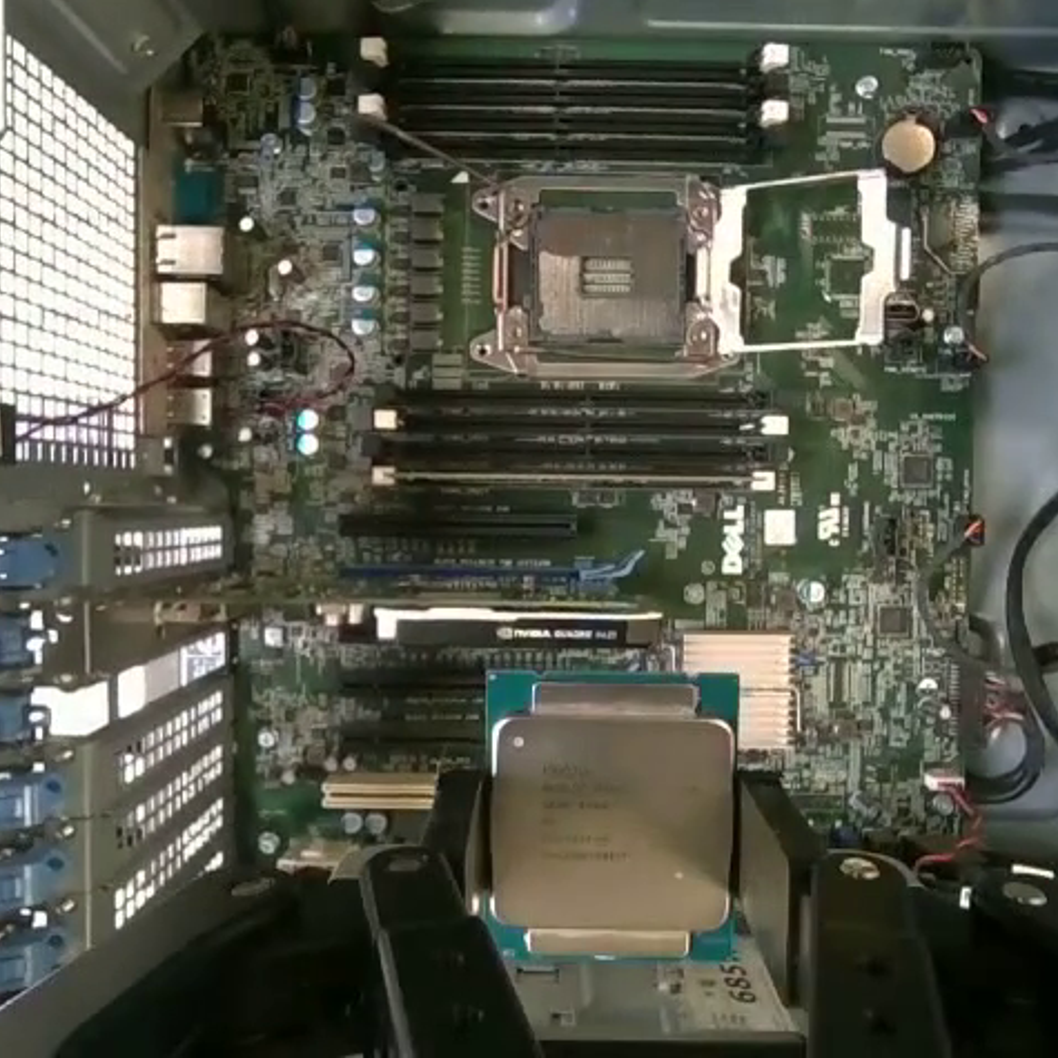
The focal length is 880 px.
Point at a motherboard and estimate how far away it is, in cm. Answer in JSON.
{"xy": [602, 388], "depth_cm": 33.8}
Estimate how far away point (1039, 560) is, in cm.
36.2
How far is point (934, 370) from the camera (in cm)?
34.2
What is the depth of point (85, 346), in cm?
26.7
